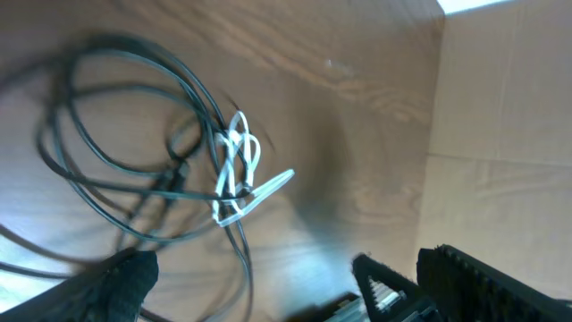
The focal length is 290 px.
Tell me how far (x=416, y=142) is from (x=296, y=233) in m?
0.501

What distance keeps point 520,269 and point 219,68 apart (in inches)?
32.65

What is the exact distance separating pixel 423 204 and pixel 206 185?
73.3cm

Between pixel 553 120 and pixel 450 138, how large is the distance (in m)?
0.218

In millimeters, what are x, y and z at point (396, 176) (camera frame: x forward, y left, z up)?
(709, -264, -37)

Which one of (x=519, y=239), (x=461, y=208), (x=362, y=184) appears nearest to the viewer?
(x=362, y=184)

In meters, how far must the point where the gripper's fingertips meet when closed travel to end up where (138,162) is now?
0.228

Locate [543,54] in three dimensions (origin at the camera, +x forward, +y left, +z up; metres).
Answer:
(0.684, -0.608, 0.255)

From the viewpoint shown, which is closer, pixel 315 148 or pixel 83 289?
pixel 83 289

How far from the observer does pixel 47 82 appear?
21.8 centimetres

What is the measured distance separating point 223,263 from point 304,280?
178 mm

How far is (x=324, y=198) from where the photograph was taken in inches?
19.60

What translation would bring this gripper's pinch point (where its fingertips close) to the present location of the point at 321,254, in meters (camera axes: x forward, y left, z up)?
(0.412, -0.058, -0.129)

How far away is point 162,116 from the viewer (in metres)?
0.283

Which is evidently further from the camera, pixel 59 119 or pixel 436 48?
pixel 436 48

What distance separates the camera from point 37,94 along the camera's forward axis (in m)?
0.214

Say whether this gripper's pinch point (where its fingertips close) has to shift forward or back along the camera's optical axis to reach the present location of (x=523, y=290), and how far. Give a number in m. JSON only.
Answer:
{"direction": "back", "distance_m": 0.029}

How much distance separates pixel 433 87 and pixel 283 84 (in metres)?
0.618

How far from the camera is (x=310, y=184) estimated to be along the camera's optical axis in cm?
46.5

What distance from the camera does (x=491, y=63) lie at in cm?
75.7

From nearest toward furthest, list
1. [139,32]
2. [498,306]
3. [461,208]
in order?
[498,306] < [139,32] < [461,208]

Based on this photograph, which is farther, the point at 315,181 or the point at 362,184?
the point at 362,184

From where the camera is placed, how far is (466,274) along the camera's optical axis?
0.247 ft

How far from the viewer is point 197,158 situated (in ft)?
1.034

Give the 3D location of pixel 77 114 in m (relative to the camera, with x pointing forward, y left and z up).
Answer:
(0.233, 0.171, 0.038)

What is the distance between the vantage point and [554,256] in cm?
65.9

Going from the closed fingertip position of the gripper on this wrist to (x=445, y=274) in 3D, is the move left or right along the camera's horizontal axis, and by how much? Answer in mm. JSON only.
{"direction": "right", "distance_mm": 47}
